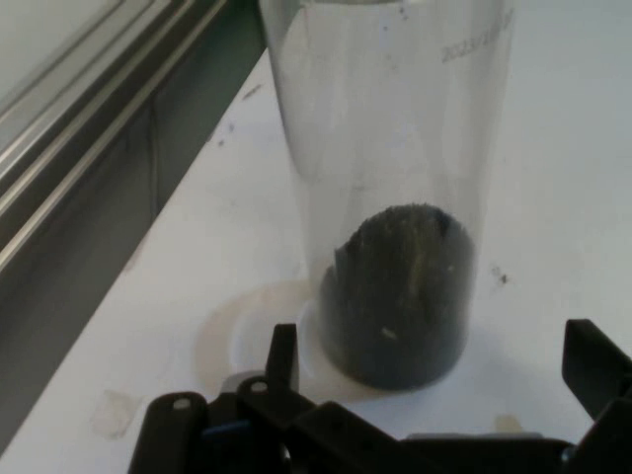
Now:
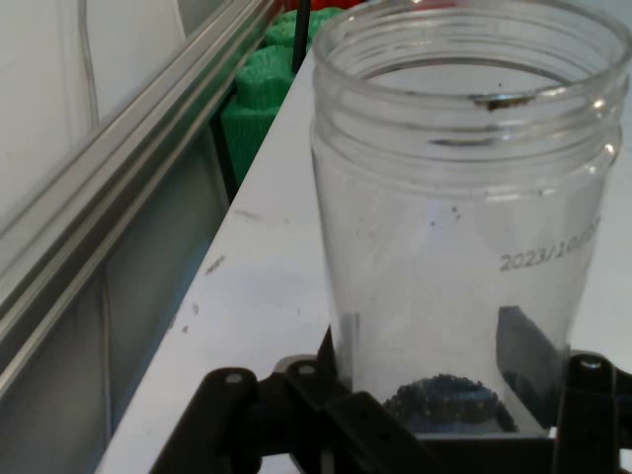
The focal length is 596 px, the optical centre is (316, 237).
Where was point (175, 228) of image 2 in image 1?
[222, 80]
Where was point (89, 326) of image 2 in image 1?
[140, 161]
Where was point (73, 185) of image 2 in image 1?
[126, 17]
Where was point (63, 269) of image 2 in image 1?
[116, 94]
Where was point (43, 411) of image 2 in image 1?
[99, 229]
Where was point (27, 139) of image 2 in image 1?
out of view
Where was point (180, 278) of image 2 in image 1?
hidden
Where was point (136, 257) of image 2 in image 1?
[184, 103]
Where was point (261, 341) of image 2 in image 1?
[286, 157]
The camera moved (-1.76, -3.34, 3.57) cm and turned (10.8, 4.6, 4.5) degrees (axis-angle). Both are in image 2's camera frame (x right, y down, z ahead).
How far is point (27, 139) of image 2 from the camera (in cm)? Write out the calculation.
In image 1: out of view, so can't triangulate
Depth ≈ 52.8 cm
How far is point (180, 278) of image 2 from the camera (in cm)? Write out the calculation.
In image 1: hidden, so can't triangulate
Depth ≈ 82.6 cm
